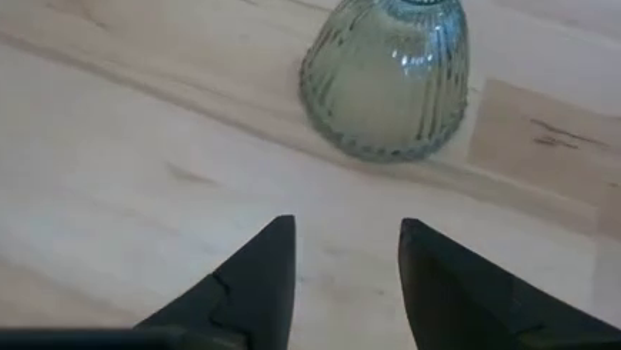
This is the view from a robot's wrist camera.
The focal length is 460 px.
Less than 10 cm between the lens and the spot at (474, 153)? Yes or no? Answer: no
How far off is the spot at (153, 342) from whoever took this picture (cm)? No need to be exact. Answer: 4 cm
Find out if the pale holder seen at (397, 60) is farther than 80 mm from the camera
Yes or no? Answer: yes
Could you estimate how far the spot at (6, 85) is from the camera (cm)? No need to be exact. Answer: 19 cm
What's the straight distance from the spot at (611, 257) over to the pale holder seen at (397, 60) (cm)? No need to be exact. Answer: 11 cm
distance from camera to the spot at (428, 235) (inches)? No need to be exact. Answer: 4 in
